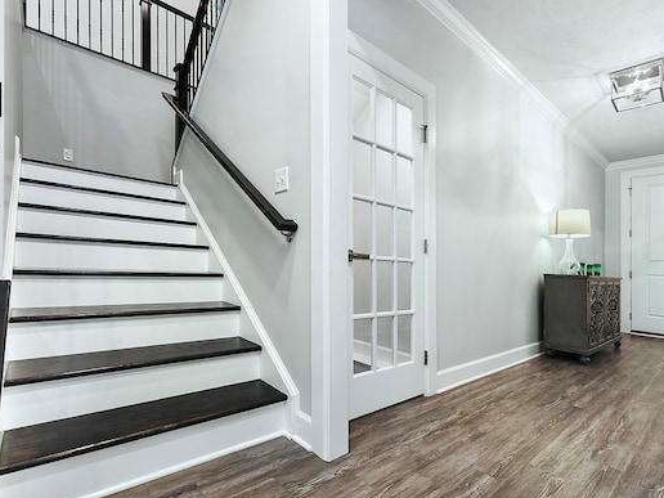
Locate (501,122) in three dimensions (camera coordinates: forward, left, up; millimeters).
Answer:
(3228, -1446, 1076)

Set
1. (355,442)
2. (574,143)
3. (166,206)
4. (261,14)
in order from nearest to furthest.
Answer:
(355,442)
(261,14)
(166,206)
(574,143)

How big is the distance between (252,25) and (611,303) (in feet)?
13.7

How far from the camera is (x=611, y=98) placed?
3.45m

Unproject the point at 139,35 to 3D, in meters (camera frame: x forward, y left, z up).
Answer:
(4.59, 2.26, 2.51)

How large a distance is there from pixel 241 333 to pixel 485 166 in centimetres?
225

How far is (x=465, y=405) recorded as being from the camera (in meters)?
2.30

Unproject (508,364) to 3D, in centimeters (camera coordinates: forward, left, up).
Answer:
(317, -149, -98)

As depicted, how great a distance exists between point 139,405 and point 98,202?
1.73 m

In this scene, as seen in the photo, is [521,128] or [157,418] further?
[521,128]

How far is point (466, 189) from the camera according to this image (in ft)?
9.32

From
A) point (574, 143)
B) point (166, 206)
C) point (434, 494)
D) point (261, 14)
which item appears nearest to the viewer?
point (434, 494)

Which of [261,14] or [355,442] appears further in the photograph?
[261,14]

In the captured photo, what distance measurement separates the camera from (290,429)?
1803 millimetres

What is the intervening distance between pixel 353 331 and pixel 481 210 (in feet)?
5.08

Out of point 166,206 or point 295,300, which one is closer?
point 295,300

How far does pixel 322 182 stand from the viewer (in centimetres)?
166

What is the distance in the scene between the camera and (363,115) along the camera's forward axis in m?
2.25

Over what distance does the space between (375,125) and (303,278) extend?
42.7 inches

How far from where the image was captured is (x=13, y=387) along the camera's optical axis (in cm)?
139

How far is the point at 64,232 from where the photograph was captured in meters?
2.42

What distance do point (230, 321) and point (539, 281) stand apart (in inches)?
121

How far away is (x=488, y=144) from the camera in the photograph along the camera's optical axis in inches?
120
